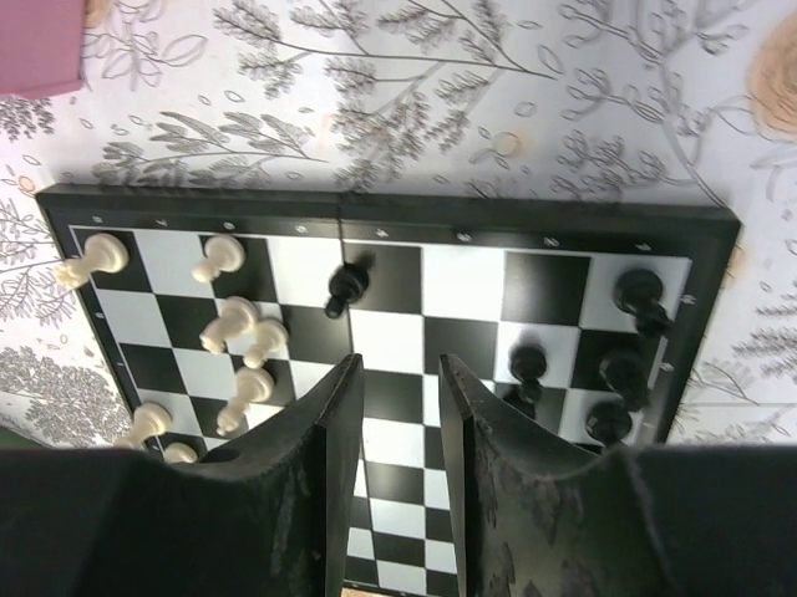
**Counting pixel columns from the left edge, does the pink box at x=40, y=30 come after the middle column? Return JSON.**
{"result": "no"}

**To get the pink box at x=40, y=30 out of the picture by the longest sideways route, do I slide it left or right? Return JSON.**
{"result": "right"}

